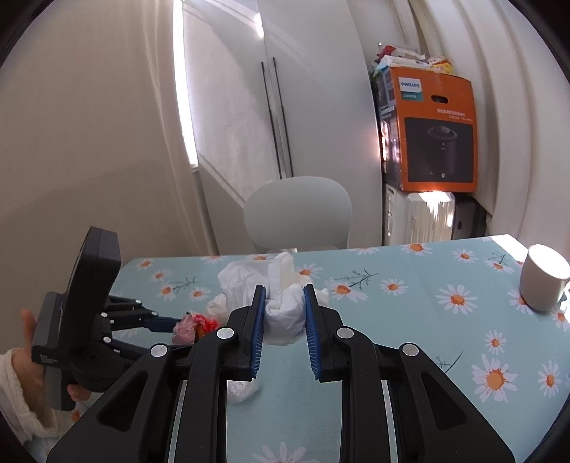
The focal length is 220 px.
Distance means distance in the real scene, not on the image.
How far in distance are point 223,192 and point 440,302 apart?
1164mm

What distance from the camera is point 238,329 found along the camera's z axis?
0.274 ft

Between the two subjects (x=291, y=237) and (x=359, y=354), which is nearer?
(x=359, y=354)

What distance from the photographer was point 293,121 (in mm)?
968

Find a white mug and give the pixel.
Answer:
[544, 277]

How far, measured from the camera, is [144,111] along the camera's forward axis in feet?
1.864

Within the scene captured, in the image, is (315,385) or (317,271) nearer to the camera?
(315,385)

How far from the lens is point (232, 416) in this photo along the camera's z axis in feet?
0.489

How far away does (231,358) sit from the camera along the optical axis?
69 millimetres

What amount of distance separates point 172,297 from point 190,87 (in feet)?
3.897

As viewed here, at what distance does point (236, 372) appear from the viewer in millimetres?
65

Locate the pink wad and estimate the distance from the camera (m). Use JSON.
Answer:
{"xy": [195, 325], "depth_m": 0.204}

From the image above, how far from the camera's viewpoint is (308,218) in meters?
0.781

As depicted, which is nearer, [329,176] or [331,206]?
[331,206]

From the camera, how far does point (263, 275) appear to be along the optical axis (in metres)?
0.132

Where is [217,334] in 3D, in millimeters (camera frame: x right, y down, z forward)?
(-24, 38, 77)

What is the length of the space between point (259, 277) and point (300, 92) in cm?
107.0

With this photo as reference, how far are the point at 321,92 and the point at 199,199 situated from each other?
2.968ft

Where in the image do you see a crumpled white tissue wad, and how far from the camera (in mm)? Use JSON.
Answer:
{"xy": [281, 313], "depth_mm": 102}

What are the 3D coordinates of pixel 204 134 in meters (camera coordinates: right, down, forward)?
(-0.417, -0.574, 1.075)
